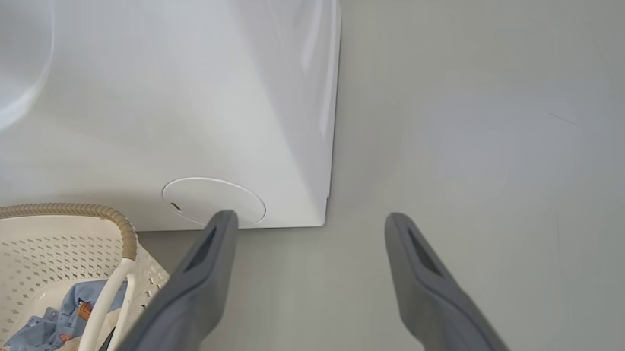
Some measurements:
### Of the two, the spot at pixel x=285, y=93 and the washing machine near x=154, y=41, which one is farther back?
spot at pixel x=285, y=93

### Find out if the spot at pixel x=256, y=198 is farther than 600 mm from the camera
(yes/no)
No.

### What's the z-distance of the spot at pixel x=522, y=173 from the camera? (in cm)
40.8

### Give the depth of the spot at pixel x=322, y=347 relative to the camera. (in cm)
35.6

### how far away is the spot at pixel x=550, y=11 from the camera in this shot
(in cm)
52.9

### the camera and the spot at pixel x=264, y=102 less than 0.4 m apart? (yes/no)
Yes.

